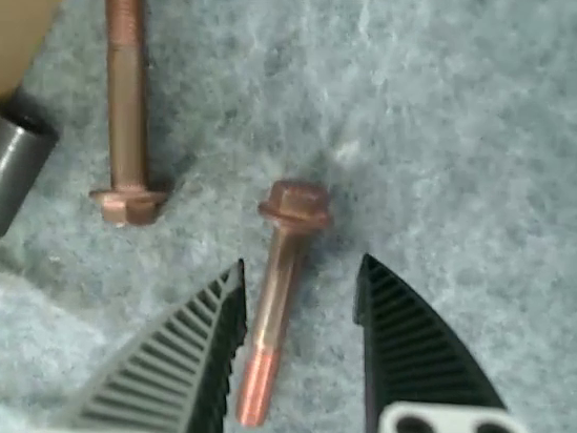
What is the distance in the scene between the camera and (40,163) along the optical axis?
5.39 inches

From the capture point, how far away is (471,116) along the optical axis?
0.121 m

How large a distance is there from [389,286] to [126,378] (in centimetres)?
6.1

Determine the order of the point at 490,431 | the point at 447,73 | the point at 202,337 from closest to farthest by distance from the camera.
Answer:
the point at 490,431 < the point at 202,337 < the point at 447,73

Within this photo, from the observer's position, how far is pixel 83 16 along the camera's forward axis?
0.127 meters

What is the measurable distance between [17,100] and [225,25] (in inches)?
2.52

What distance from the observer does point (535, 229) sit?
12.4cm

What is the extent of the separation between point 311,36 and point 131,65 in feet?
0.155

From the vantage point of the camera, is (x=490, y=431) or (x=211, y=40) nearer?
(x=490, y=431)

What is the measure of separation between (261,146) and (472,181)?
5.6 centimetres

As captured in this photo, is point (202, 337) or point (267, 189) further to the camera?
point (267, 189)

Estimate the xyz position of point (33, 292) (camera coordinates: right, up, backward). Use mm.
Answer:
(-77, -23, -145)

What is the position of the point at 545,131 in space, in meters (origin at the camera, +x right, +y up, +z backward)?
(0.064, 0.021, -0.118)

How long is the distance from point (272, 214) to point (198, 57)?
45mm

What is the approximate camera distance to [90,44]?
0.423 ft

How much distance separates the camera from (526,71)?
116 mm

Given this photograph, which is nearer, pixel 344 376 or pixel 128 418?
pixel 128 418

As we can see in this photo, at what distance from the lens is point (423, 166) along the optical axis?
4.88 inches

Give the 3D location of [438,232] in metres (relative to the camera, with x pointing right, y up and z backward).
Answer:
(0.040, -0.004, -0.126)

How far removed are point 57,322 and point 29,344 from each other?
0.013 meters

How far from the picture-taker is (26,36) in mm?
131

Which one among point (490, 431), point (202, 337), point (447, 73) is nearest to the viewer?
point (490, 431)

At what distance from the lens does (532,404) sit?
134 millimetres
